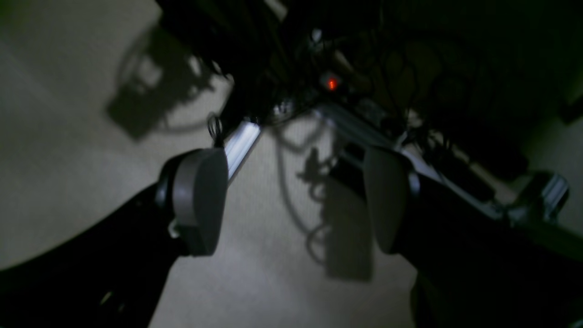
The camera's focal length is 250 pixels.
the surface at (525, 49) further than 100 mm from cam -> Yes.
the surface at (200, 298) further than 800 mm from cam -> No.
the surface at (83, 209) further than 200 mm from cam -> Yes.
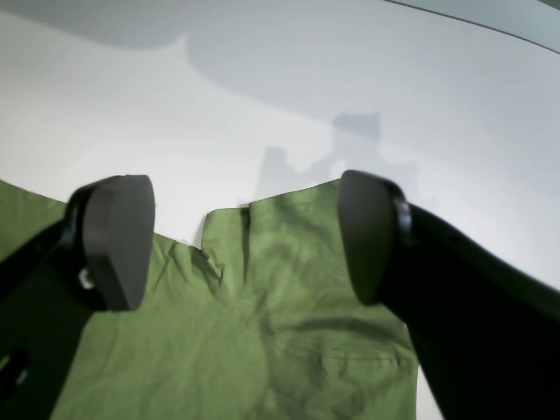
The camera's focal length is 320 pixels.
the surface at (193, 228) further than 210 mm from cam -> Yes.
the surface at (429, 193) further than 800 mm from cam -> No.
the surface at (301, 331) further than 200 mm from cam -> Yes.
